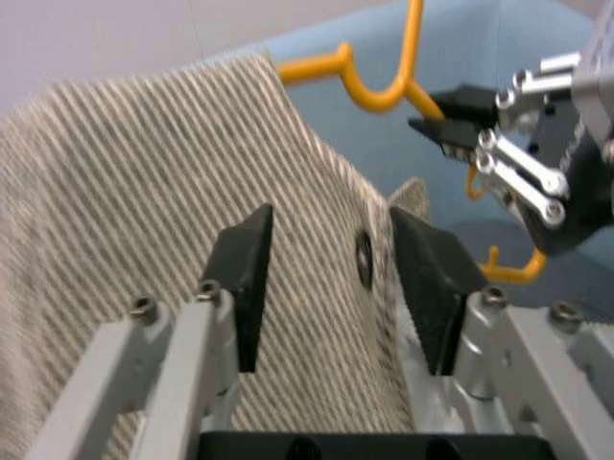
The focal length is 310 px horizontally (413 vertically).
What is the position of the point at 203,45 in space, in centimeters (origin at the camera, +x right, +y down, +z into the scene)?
(-21.1, -29.5, 64.7)

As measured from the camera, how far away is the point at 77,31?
57.0 cm

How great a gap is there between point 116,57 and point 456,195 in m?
0.748

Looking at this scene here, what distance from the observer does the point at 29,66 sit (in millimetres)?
564

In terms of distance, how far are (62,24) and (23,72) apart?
0.098 m

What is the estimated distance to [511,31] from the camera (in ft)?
1.890

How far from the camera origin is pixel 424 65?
61.1 centimetres

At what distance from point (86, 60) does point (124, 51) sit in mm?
69

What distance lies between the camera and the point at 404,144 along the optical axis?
64.8 centimetres

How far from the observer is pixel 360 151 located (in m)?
0.637

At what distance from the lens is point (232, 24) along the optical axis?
2.127 feet

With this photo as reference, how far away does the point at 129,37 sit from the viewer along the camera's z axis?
1.963ft

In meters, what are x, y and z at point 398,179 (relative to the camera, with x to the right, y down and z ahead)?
(0.204, -0.086, 0.669)

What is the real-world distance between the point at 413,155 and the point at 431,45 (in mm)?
163

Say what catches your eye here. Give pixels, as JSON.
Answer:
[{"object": "striped knit", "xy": [144, 211]}, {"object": "dark button", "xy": [365, 259]}]
